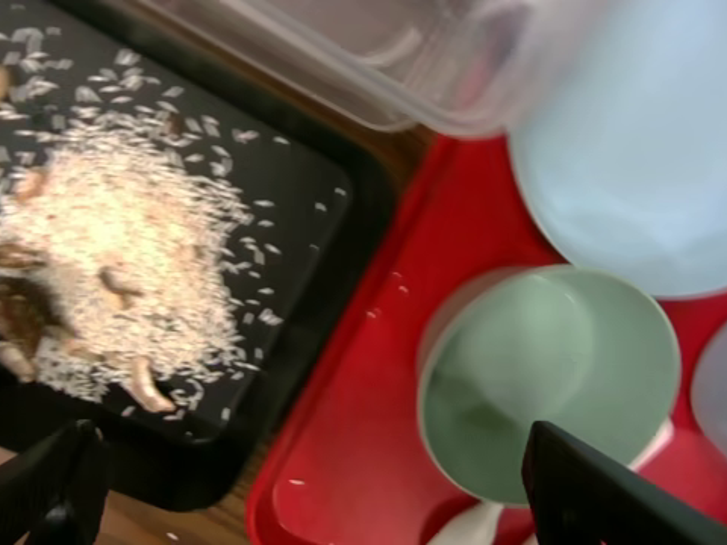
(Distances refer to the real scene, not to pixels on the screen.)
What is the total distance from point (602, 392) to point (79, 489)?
0.253m

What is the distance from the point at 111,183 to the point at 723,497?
395 mm

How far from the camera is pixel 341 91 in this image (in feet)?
0.714

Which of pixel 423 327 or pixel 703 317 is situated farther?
pixel 703 317

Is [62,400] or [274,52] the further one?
[62,400]

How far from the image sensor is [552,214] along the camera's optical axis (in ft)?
0.800

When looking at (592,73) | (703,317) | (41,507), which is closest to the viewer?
(41,507)

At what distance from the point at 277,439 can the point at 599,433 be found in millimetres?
164

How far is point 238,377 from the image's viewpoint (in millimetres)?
250

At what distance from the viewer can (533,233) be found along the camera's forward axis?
25.3cm

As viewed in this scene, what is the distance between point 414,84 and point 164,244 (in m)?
0.134

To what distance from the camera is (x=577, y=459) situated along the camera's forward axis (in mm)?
80

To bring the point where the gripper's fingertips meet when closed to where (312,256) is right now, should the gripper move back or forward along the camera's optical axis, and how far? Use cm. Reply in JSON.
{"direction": "forward", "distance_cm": 14.4}

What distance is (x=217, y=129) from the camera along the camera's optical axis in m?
0.215

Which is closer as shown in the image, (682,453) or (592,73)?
(592,73)

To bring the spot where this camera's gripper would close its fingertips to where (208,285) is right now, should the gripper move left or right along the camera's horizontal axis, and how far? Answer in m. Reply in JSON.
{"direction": "left", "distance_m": 0.065}

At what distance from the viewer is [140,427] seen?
248mm

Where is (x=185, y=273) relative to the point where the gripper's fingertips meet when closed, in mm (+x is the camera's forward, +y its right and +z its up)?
(132, -74, 34)

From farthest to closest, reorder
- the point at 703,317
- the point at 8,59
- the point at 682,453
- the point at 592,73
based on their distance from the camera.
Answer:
the point at 682,453 > the point at 703,317 > the point at 592,73 > the point at 8,59

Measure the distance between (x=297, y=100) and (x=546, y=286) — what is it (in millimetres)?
153

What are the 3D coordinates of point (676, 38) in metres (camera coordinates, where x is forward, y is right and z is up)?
(0.234, 0.140, 0.106)

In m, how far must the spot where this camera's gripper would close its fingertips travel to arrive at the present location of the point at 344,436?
0.183

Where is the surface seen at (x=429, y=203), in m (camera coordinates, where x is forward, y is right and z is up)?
(0.240, 0.031, 0.033)

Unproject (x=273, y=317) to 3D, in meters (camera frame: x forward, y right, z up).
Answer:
(0.243, -0.045, -0.022)

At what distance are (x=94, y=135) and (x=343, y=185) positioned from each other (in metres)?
0.113

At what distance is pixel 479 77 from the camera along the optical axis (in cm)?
21.8

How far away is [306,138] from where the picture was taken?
22.1 centimetres
